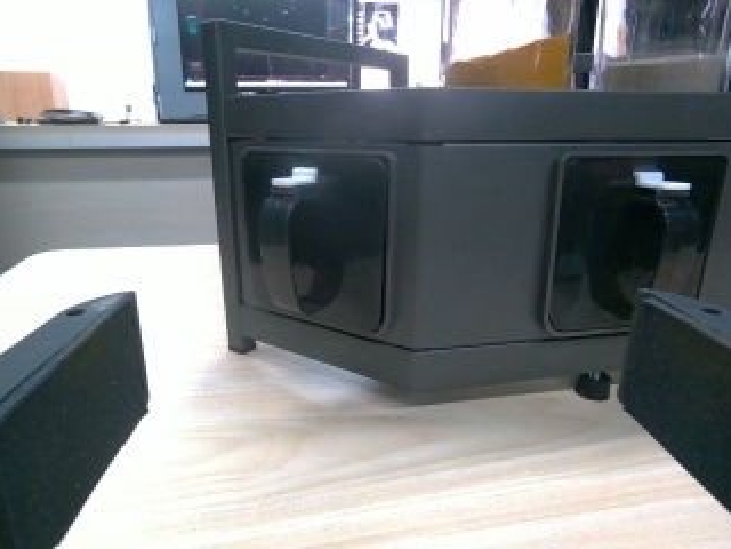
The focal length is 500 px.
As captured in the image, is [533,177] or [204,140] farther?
[204,140]

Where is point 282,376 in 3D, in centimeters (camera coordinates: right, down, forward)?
(-4.1, 4.9, 23.9)

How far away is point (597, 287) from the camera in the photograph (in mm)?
208

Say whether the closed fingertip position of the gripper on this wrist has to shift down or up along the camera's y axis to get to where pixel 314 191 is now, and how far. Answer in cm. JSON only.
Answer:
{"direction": "up", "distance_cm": 4.0}

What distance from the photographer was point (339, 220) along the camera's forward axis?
20.0cm

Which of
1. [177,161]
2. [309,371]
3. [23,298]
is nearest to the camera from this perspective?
[309,371]

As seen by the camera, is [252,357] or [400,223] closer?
[400,223]

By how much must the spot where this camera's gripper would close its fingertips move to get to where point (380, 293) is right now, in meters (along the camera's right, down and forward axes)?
(0.003, 0.000, 0.083)

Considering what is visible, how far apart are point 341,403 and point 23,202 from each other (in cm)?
155.0

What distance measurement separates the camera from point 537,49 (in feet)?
0.854

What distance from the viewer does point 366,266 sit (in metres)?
0.198

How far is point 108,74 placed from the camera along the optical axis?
10.530 ft

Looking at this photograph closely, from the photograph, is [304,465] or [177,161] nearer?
[304,465]

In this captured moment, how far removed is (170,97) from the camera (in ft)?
5.708

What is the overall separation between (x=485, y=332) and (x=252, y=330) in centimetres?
11.4

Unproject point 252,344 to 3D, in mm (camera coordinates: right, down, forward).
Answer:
(-61, 37, 264)

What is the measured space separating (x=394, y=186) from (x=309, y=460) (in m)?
0.104

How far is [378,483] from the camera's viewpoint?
168 millimetres

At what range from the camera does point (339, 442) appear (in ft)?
0.622

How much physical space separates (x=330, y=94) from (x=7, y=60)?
4.005 meters

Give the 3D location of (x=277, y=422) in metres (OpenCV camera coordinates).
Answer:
(-0.036, 0.060, 0.202)

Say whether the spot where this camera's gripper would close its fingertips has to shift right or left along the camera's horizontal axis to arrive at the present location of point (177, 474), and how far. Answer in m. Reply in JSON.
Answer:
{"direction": "left", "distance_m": 0.068}

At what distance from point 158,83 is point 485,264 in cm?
184.6

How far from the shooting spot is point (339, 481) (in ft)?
0.551

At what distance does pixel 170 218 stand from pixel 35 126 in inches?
17.29

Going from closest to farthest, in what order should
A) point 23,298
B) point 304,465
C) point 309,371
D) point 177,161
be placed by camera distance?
1. point 304,465
2. point 309,371
3. point 23,298
4. point 177,161

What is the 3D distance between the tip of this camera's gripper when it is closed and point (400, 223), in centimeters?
7.8
